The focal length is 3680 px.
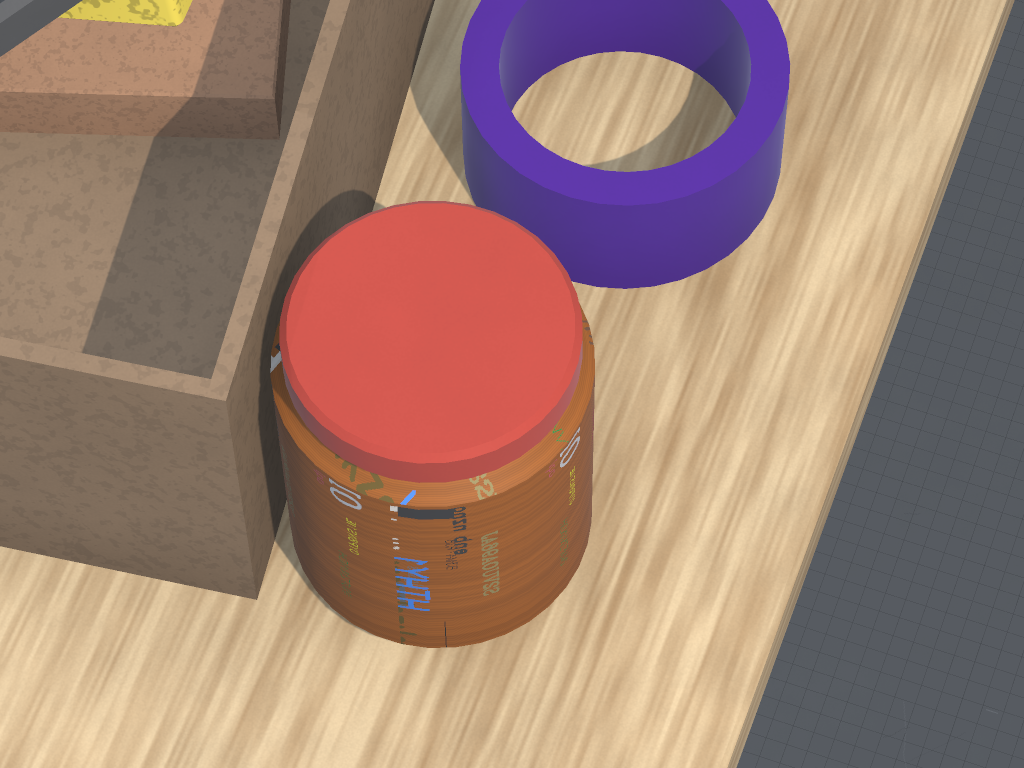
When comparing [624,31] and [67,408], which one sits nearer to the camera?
[67,408]

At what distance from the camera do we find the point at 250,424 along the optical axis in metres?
1.012

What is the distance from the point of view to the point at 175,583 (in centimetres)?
107.8

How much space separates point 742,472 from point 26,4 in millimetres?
252

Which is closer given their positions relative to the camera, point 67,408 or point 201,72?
point 67,408

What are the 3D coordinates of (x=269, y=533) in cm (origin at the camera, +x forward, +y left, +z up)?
(107.4, 7.1, -4.4)

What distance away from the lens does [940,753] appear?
6.444ft

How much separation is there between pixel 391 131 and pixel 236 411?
18.4 cm

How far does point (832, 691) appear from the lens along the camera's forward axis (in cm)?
198.2

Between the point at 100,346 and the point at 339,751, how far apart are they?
152mm

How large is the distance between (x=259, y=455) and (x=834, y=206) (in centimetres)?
21.5

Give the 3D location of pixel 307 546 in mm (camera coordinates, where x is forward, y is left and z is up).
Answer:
(1049, 58, -46)

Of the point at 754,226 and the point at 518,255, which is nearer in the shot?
the point at 518,255

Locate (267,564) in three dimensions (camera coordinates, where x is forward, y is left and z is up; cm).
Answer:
(108.1, 7.2, -5.3)

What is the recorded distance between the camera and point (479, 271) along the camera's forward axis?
996 mm

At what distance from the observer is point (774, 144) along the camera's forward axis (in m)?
1.108

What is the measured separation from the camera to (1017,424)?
2.061 metres

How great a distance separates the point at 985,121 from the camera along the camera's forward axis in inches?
85.05

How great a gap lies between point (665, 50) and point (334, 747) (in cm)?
25.7

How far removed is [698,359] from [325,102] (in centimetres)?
15.6

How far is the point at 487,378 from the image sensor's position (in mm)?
980
